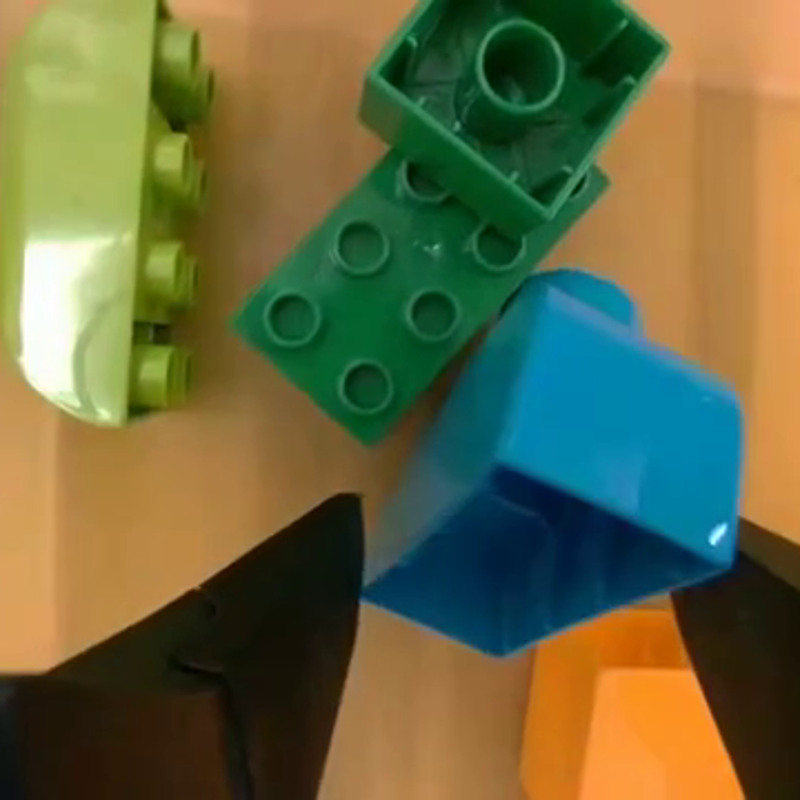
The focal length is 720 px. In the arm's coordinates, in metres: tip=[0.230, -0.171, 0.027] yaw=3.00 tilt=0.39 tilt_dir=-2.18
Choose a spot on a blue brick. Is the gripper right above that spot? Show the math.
Blue brick: at (561, 472)
Where the gripper would land: (503, 520)
Error right in the picture ≈ -0.004 m
Error up in the picture ≈ 0.012 m
Picture right, in the arm's axes = (cos(yaw), sin(yaw)) = (cos(3.00), sin(3.00)) = (-0.990, 0.141)
Picture up, in the arm's axes = (-sin(yaw), cos(yaw)) = (-0.141, -0.990)
Move = error right × picture right + error up × picture up = -0.004 × (-0.990, 0.141) + 0.012 × (-0.141, -0.990) = (0.002, -0.012) m
Target = tip + move = (0.230, -0.171) + (0.002, -0.012) = (0.232, -0.183) m
Length of the move = √(0.002² + (-0.012)²) = 0.012 m
Lined up (within 0.02 m)? 0.012 < 0.02, so yes
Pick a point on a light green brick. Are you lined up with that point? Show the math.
Light green brick: at (92, 212)
Where the gripper would land: (503, 520)
Error right in the picture ≈ -0.063 m
Error up in the picture ≈ 0.047 m
Picture right, in the arm's axes = (cos(yaw), sin(yaw)) = (cos(3.00), sin(3.00)) = (-0.990, 0.141)
Picture up, in the arm's axes = (-sin(yaw), cos(yaw)) = (-0.141, -0.990)
Move = error right × picture right + error up × picture up = -0.063 × (-0.990, 0.141) + 0.047 × (-0.141, -0.990) = (0.056, -0.055) m
Target = tip + move = (0.230, -0.171) + (0.056, -0.055) = (0.286, -0.226) m
Length of the move = √(0.056² + (-0.055)²) = 0.078 m
Lined up (within 0.02 m)? 0.078 ≥ 0.02, so no
